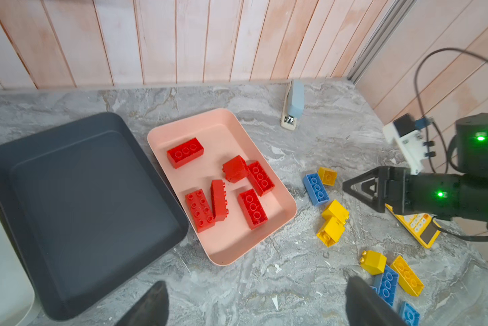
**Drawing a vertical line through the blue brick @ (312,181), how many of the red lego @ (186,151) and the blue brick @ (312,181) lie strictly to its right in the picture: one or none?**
none

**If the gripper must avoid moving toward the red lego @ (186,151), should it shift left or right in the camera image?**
right

